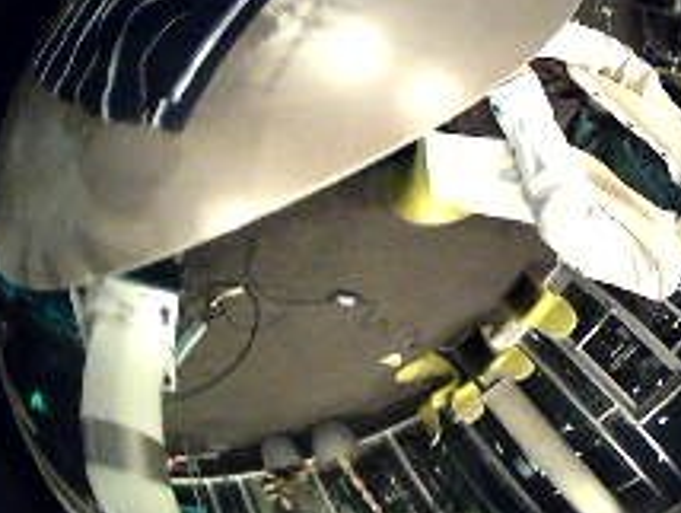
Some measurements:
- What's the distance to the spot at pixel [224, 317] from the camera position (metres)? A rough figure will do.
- ~1.18 metres
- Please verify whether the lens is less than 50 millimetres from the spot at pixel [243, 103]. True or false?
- false
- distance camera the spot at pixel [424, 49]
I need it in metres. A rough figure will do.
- ~0.11 metres
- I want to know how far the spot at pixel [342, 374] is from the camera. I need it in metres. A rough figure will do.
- ~1.91 metres
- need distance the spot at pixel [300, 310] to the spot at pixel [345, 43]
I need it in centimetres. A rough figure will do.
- ~131 centimetres
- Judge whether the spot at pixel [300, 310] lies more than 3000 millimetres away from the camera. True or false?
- false
